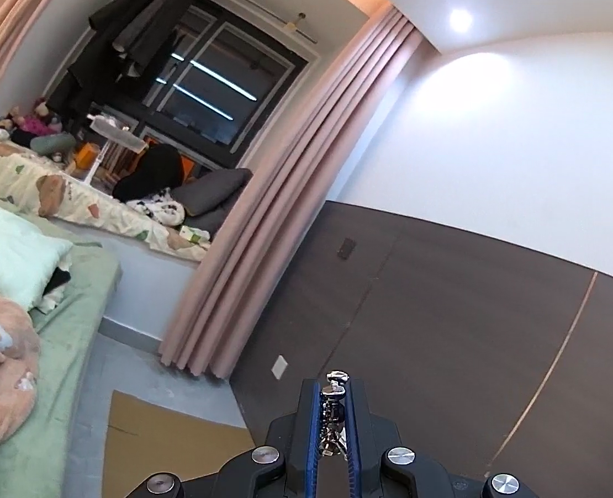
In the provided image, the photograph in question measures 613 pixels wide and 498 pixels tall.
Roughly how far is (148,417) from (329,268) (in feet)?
3.38

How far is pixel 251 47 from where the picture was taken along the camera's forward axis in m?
2.46

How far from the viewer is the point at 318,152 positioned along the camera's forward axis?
166.5 cm

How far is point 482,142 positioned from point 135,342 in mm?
1890

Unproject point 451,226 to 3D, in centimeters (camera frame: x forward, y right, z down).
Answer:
(108.7, 49.0, -8.7)

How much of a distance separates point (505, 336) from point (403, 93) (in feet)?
5.42

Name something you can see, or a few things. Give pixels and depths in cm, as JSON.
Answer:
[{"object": "dark wall panel", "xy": [521, 337], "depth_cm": 69.4}]

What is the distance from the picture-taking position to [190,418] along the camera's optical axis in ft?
4.28

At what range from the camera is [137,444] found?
37.94 inches

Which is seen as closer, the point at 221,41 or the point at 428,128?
the point at 428,128

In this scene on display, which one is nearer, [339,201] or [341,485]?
[341,485]

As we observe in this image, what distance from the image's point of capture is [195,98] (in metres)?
2.39

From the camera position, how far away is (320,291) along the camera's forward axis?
1508mm

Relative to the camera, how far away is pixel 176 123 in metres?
2.34

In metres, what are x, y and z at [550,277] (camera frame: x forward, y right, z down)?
(0.700, 0.616, 0.051)

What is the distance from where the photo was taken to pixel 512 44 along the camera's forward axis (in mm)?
1280

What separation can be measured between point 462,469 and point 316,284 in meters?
1.05

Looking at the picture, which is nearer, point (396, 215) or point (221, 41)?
point (396, 215)
